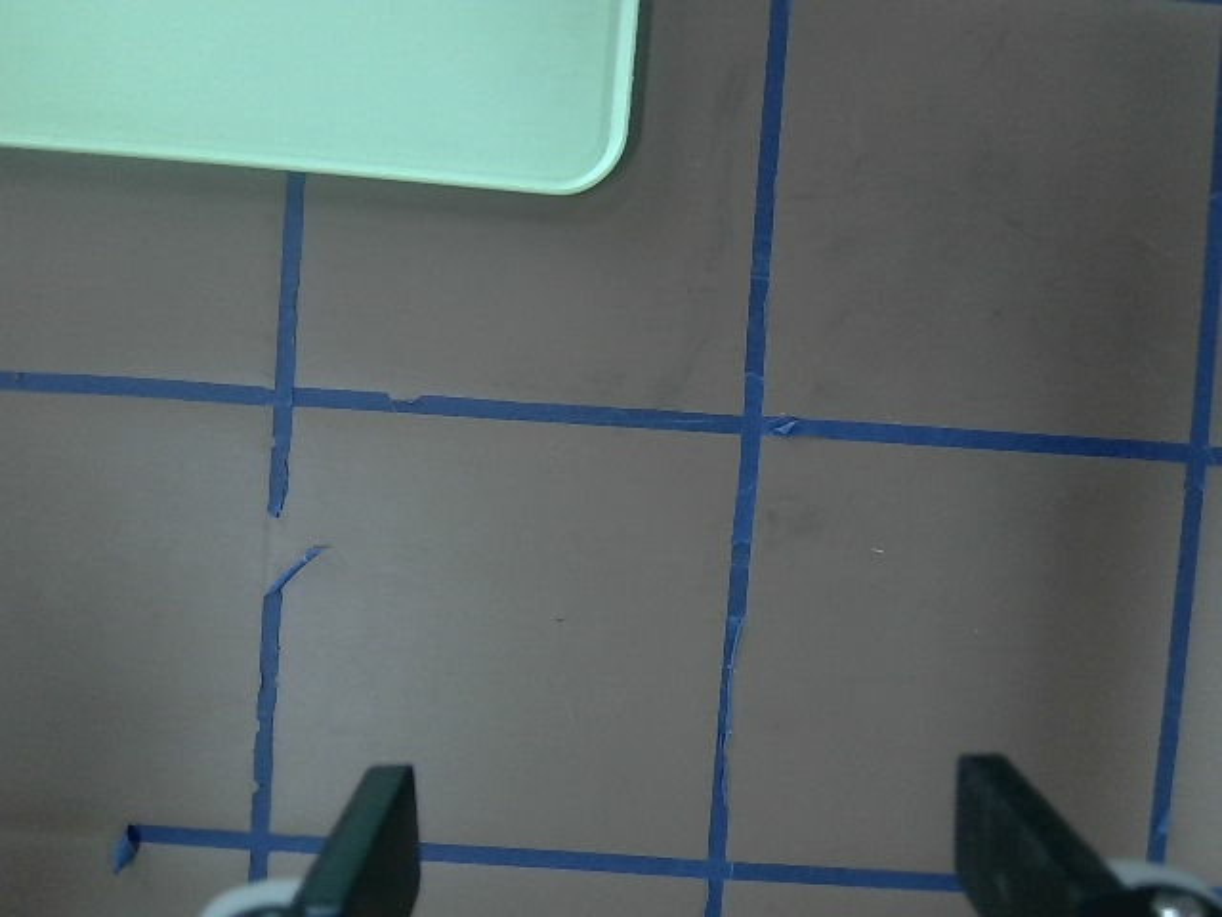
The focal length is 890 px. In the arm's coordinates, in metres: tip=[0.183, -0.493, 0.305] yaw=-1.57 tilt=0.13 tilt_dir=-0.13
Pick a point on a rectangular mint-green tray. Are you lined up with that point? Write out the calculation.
Rectangular mint-green tray: at (485, 94)
Where the gripper would land: (634, 583)
Offset right in the picture ≈ -0.072 m
Offset up in the picture ≈ 0.252 m
Picture right, in the arm's axes = (cos(yaw), sin(yaw)) = (cos(-1.57), sin(-1.57)) = (0.001, -1.000)
Picture up, in the arm's axes = (-sin(yaw), cos(yaw)) = (1.000, 0.001)
Move = offset right × picture right + offset up × picture up = -0.072 × (0.001, -1.000) + 0.252 × (1.000, 0.001) = (0.252, 0.072) m
Target = tip + move = (0.183, -0.493) + (0.252, 0.072) = (0.435, -0.421) m
Distance to move = √(0.252² + 0.072²) = 0.262 m
Lined up (within 0.02 m)? 0.262 ≥ 0.02, so no
